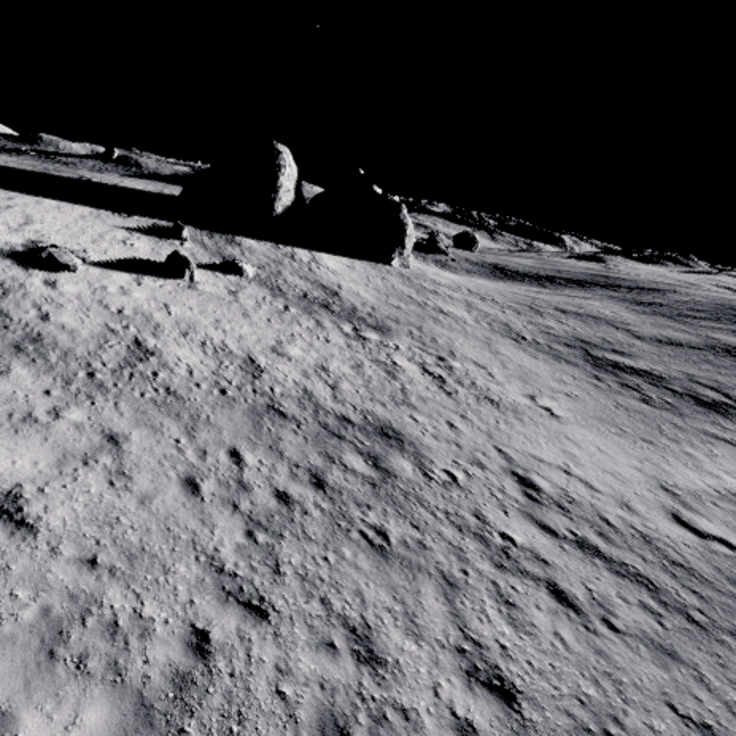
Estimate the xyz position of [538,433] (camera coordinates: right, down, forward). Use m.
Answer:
(6.36, 2.46, 19.10)

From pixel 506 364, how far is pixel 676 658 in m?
18.4

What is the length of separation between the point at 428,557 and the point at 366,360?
12.5 m

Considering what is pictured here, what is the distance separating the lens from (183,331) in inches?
738

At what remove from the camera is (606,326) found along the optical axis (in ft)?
139

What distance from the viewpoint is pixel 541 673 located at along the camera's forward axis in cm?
859

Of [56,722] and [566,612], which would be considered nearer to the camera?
[56,722]

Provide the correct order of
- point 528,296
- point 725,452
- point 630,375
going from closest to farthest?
point 725,452 → point 630,375 → point 528,296

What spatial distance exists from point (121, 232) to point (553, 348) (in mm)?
26222

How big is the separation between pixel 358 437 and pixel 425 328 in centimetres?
1598

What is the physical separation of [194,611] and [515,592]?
20.7ft

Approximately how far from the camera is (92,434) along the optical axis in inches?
450

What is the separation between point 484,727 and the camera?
291 inches

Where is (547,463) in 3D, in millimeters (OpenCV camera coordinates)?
(5905, 3154, 16784)

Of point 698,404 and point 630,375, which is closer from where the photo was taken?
point 698,404

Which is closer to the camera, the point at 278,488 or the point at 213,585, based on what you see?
the point at 213,585

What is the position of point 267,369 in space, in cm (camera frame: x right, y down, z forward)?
(-357, 7, 1805)

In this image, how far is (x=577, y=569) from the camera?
456 inches

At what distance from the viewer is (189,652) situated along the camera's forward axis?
728 centimetres

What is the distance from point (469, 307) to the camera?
127 feet

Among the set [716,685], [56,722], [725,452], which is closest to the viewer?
[56,722]

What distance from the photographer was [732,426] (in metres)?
24.3

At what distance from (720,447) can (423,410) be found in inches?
522
